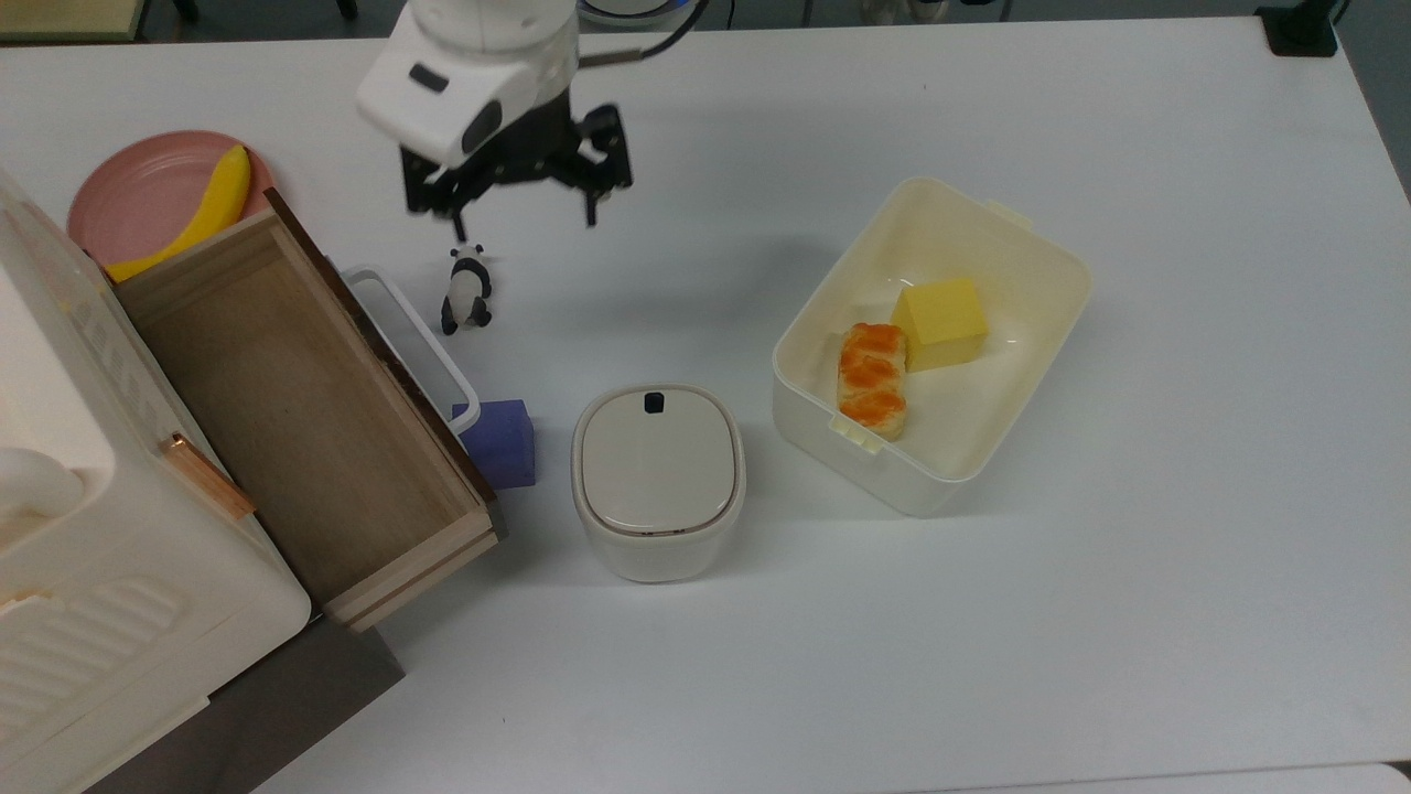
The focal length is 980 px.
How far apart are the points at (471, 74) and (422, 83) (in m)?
0.026
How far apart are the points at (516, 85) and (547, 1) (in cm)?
4.6
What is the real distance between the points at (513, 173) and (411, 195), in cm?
6.6
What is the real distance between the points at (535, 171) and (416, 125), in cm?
13.3
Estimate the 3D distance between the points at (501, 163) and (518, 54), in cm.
9.7
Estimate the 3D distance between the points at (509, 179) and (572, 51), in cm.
12.9
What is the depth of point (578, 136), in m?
0.627
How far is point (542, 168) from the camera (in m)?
0.626
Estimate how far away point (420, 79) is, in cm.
50.5
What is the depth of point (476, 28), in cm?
48.4
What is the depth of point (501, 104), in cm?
51.5
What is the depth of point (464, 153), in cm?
51.6
